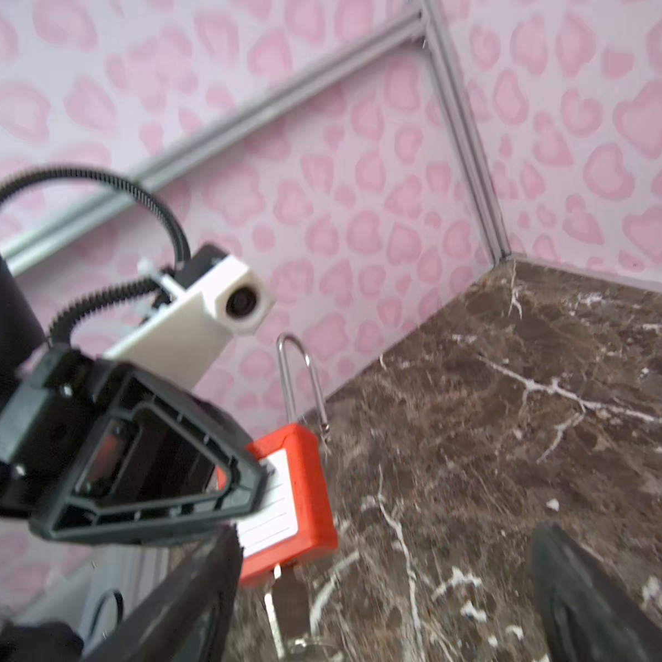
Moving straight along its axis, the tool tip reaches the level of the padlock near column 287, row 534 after 26 mm.
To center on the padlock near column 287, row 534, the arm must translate left.
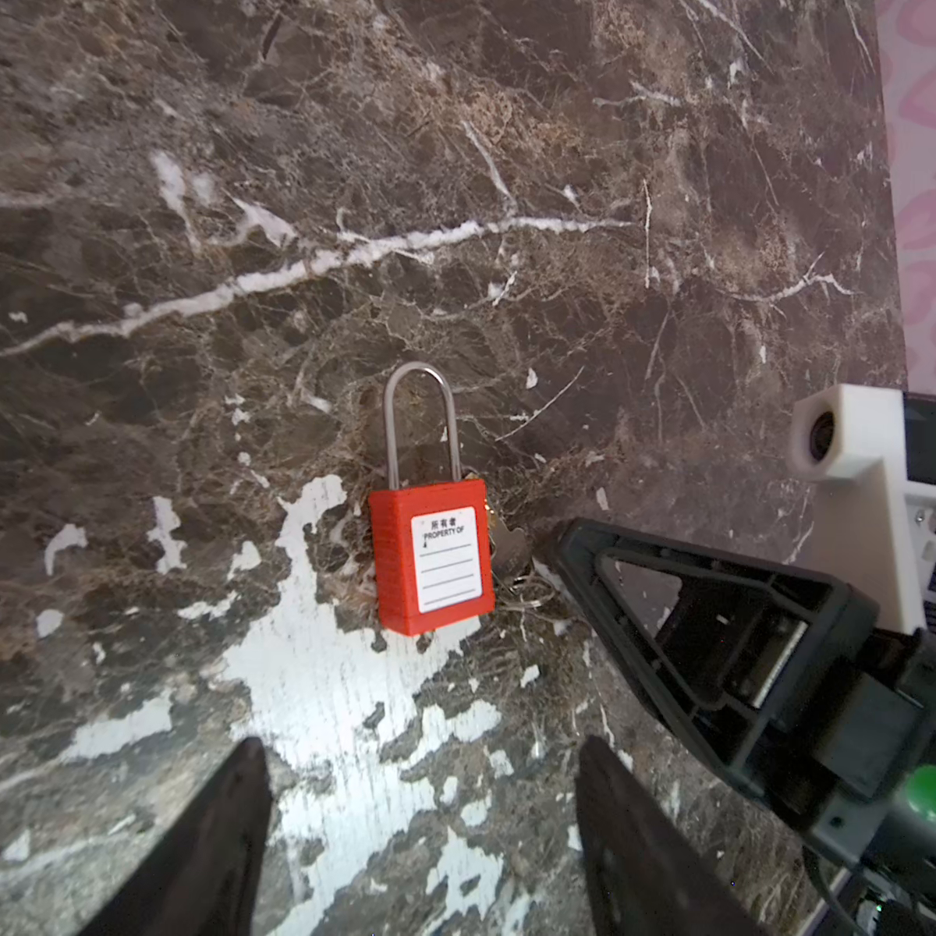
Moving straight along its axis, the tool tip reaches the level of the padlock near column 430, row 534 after 87 mm.
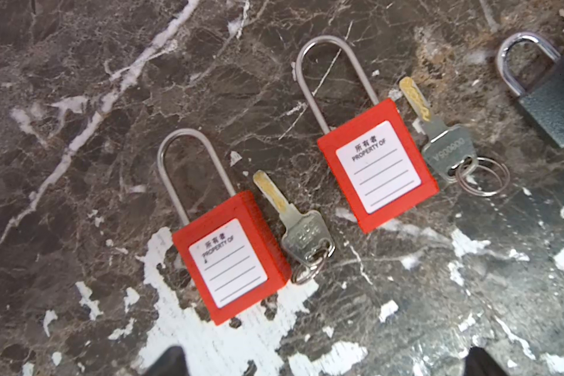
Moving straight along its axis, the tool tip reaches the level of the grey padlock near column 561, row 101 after 103 mm.
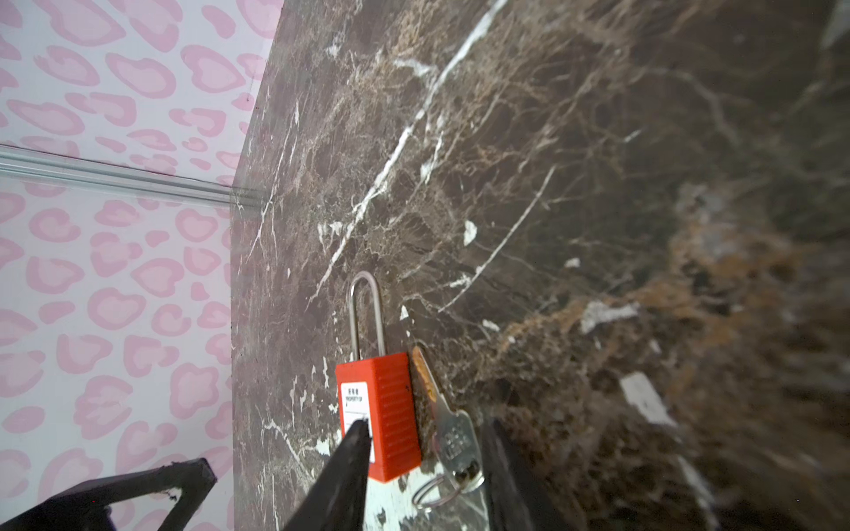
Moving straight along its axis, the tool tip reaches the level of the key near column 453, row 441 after 13 mm.
